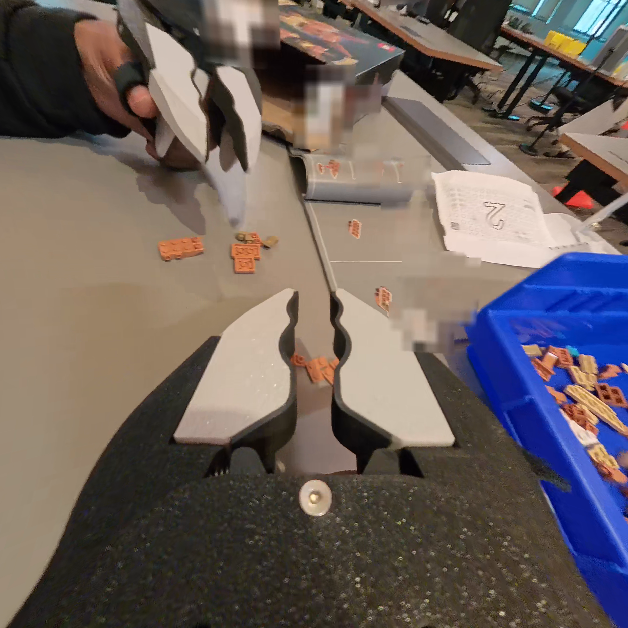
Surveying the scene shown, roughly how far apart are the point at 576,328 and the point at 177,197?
0.376 meters

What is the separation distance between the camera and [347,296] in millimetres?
119

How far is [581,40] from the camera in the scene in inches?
166.61

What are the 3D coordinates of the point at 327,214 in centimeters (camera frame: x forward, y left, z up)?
(29.1, -1.5, 10.9)

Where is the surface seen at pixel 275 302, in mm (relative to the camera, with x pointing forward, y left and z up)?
(114, 16, 5)

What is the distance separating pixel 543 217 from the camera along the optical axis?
0.371m

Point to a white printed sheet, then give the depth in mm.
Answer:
(490,217), 350 mm

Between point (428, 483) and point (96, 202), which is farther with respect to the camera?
point (96, 202)

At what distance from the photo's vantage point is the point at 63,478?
5.26 inches

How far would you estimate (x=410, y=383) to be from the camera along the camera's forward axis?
7.8 centimetres

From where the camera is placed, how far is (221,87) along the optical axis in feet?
0.648

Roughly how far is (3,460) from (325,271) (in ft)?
0.738

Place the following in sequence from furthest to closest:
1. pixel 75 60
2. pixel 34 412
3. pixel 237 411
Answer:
1. pixel 75 60
2. pixel 34 412
3. pixel 237 411

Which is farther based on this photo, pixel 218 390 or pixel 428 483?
pixel 218 390

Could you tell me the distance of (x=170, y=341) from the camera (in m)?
0.183

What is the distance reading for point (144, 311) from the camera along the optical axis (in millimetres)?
190

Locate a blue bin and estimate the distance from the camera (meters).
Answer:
(556, 303), 0.192 meters

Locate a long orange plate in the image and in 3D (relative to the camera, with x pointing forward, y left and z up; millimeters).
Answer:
(181, 248), at (220, 108, 54)

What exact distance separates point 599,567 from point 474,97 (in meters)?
5.350

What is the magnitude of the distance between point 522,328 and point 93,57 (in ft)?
1.311
